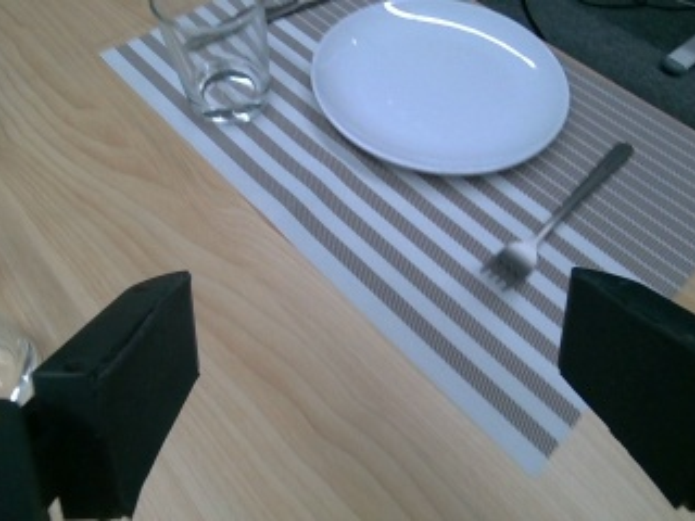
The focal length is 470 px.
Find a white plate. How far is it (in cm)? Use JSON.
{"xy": [441, 83], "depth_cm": 38.5}
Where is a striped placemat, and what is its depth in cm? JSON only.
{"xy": [400, 231], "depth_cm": 31.9}
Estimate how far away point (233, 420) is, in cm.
25.5
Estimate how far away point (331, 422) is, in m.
0.256
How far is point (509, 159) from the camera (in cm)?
33.3
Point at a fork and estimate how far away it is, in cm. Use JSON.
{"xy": [509, 265], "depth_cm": 30.5}
